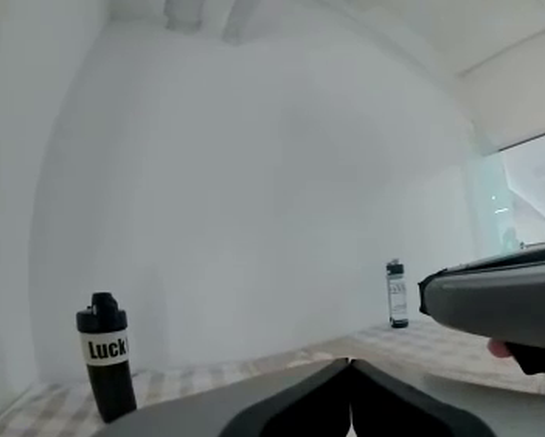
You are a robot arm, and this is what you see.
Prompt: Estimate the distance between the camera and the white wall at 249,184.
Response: 74.2 cm.

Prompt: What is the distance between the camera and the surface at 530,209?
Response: 170.7 cm.

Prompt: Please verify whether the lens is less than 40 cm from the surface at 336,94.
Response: No.

